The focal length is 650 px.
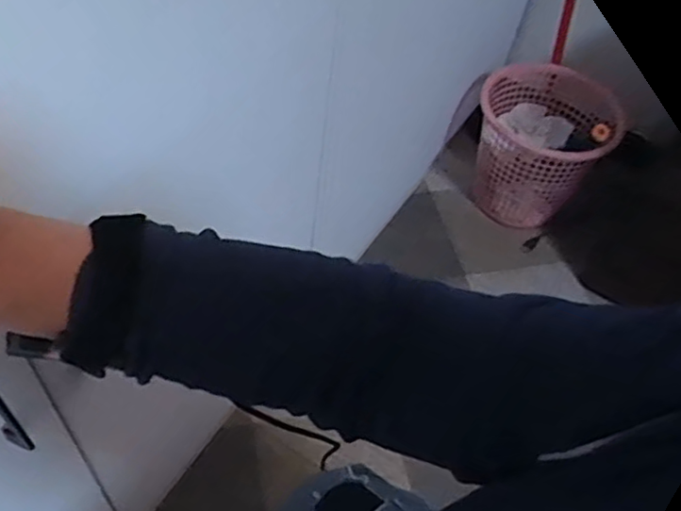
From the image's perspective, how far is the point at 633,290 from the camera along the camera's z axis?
1059 millimetres

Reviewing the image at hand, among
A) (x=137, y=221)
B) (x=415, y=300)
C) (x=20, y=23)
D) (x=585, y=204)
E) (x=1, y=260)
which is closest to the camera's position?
(x=1, y=260)

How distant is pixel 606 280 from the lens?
107.5 centimetres

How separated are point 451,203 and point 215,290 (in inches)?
37.77

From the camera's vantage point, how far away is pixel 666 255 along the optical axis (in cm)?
108.1

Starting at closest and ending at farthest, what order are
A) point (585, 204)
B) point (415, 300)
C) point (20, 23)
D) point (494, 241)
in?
1. point (415, 300)
2. point (20, 23)
3. point (585, 204)
4. point (494, 241)

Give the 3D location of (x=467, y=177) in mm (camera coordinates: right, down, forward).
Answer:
(253, -155, 1295)

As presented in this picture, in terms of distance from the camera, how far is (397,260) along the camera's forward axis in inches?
46.59

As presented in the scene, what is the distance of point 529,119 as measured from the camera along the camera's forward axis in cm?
111.9

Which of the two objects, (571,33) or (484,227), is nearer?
(571,33)

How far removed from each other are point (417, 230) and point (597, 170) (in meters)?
0.348

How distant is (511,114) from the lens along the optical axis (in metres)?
1.103

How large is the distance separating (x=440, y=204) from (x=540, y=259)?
22.9cm

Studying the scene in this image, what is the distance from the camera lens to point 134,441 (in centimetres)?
73.3

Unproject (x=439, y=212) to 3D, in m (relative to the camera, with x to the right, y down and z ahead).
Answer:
(0.190, -0.083, 1.253)

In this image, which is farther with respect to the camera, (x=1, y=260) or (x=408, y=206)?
(x=408, y=206)

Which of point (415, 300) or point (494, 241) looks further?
point (494, 241)

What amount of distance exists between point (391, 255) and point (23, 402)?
2.534 ft

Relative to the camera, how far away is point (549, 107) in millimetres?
1105

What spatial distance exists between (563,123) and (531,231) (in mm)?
194

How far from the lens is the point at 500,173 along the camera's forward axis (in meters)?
1.097

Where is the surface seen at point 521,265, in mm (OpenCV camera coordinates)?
(316, 17, 1138)

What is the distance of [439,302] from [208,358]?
0.441ft
